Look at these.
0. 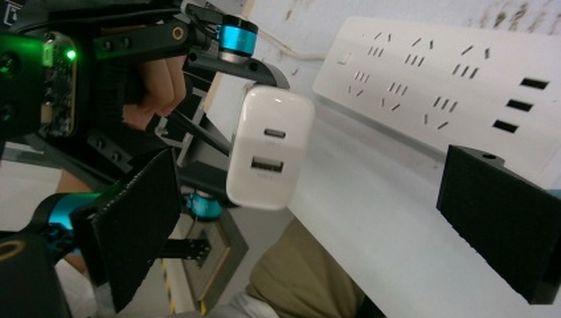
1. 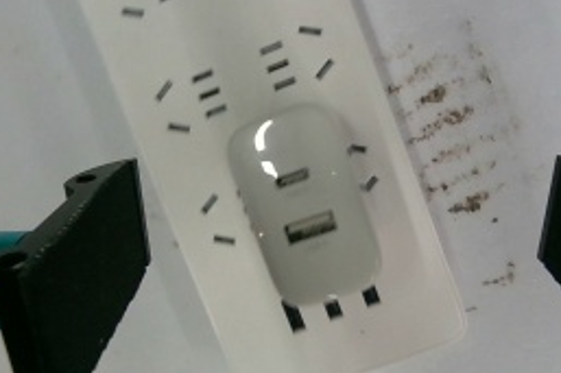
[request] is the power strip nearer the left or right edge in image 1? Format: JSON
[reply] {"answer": "left"}
